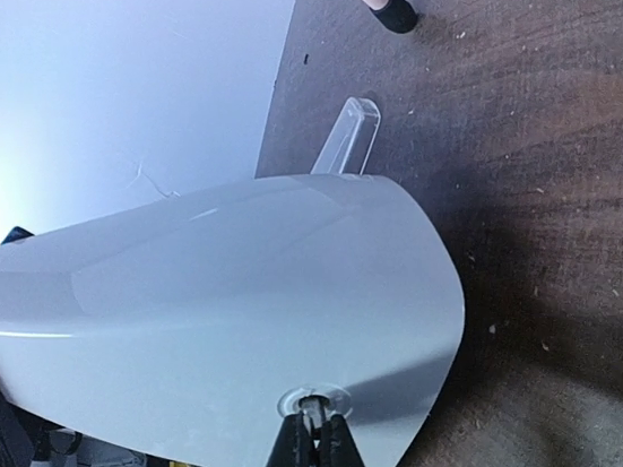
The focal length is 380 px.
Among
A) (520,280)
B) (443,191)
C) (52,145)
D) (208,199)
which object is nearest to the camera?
(520,280)

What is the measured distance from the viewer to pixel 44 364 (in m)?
0.084

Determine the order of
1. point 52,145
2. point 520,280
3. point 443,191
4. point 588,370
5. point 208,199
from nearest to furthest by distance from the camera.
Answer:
1. point 588,370
2. point 520,280
3. point 208,199
4. point 443,191
5. point 52,145

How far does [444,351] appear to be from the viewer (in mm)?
96

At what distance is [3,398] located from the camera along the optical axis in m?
0.094

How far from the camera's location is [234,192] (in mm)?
129

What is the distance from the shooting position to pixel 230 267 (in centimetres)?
9.5

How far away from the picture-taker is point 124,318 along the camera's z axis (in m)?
0.082

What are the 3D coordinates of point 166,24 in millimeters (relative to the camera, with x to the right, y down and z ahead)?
(-277, -398, 622)

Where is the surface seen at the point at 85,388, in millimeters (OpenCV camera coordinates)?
(-63, 43, 88)

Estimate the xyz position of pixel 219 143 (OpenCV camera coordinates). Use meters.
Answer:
(-0.167, -0.164, 0.673)

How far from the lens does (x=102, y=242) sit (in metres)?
0.109

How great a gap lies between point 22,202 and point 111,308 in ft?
2.287

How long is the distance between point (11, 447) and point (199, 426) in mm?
91

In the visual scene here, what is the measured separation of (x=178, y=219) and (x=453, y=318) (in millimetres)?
86

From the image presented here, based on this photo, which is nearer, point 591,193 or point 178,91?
point 591,193

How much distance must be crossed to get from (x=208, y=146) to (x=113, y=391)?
627 millimetres

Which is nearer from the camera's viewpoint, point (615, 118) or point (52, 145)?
point (615, 118)

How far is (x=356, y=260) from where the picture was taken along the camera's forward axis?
99 millimetres

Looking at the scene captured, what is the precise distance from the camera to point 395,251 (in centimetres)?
10.3

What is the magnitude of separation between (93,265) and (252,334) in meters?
0.054

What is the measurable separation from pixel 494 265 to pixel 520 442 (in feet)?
0.188

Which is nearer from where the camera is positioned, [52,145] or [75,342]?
[75,342]
